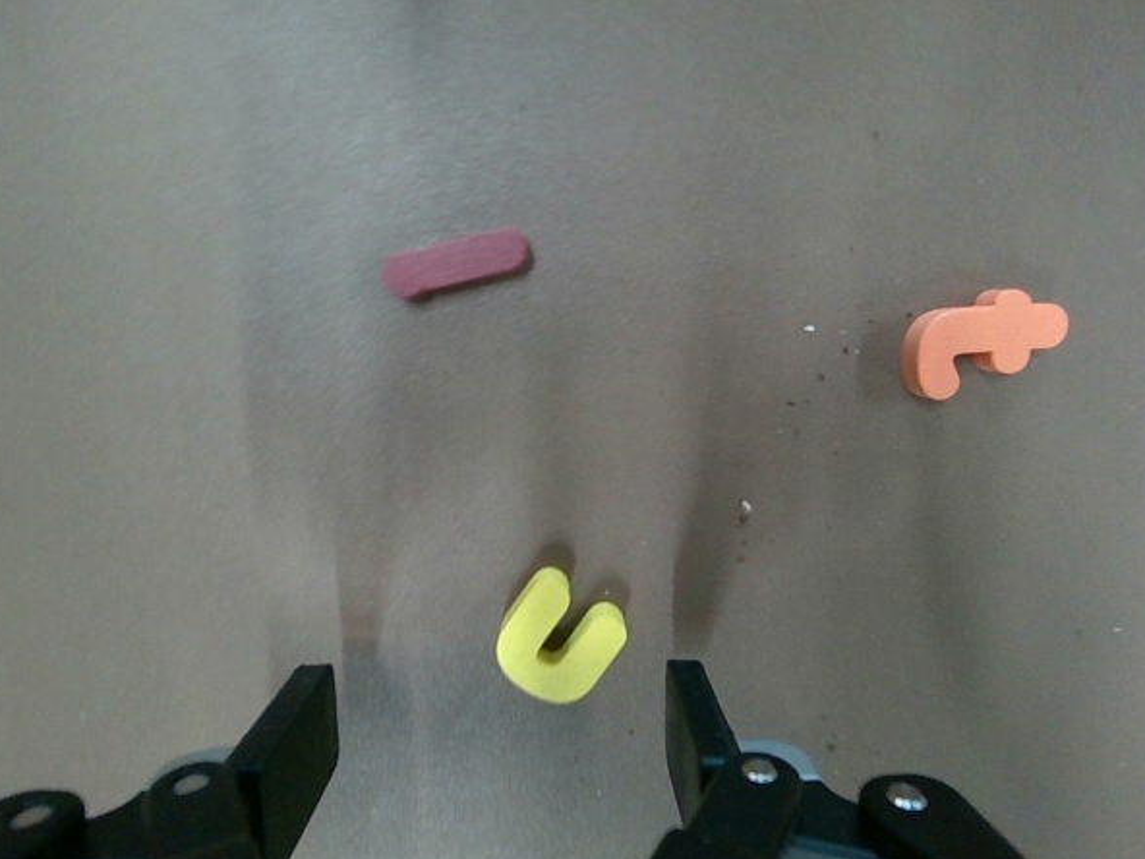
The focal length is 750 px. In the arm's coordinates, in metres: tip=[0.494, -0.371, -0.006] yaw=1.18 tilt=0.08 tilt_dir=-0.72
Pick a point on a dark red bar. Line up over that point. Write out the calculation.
Dark red bar: pixel (459, 266)
Spot straight below the gripper: (504, 685)
Offset right in the image ≈ -0.006 m
Offset up in the image ≈ 0.093 m
Image right, in the arm's axes = (cos(yaw), sin(yaw)) = (cos(1.18), sin(1.18)) = (0.381, 0.925)
Image up, in the arm's axes = (-sin(yaw), cos(yaw)) = (-0.925, 0.381)
Move = offset right · image right + offset up · image up = -0.006 · (0.381, 0.925) + 0.093 · (-0.925, 0.381) = (-0.088, 0.030) m
Goal = tip + move = (0.494, -0.371) + (-0.088, 0.030) = (0.406, -0.341) m
Distance to move = √((-0.088)² + 0.030²) = 0.093 m
Lined up to begin with (within 0.02 m)? 0.093 ≥ 0.02, so no
